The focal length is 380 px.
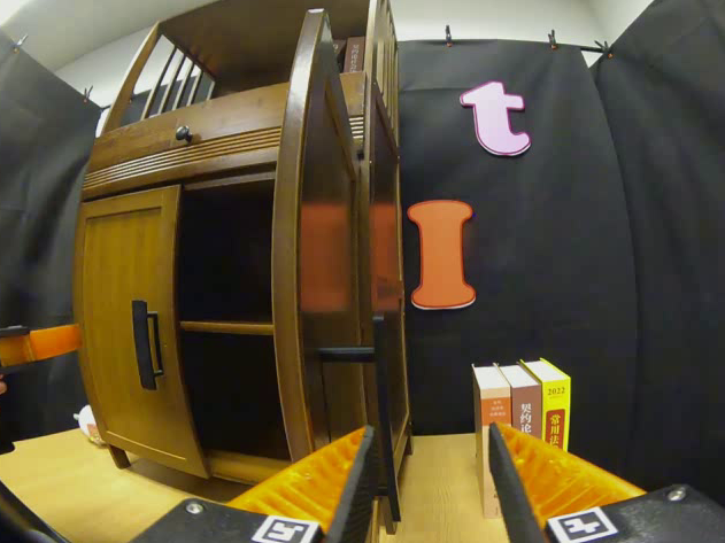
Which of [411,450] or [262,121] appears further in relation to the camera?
[411,450]

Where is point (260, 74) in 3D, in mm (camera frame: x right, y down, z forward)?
(-348, -682, 964)

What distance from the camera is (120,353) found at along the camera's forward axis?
521 mm

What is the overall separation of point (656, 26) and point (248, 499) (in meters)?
1.328

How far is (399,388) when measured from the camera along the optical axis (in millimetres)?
722

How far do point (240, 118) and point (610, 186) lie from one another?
38.90 inches

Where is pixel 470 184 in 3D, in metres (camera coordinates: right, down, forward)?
(0.299, -0.280, 0.974)

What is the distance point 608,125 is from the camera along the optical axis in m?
0.890

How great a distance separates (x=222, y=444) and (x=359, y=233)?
52.0cm

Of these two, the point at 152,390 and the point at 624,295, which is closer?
the point at 152,390

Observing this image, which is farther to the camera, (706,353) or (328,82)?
(706,353)

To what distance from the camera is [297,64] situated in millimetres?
169

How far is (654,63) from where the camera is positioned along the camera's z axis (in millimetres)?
642

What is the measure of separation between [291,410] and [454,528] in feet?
1.753

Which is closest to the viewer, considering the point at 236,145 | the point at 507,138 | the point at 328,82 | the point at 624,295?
the point at 328,82

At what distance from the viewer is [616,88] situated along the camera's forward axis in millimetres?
859

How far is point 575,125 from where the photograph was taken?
2.995 feet

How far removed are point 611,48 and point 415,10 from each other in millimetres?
1228

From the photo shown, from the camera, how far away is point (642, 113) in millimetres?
752

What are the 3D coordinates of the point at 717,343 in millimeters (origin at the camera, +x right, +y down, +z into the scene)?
(786, 207, 525)

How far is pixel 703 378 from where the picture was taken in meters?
0.554

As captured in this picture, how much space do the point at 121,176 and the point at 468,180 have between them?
2.841 ft

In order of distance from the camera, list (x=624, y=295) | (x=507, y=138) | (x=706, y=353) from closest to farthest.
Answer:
(x=706, y=353) → (x=624, y=295) → (x=507, y=138)
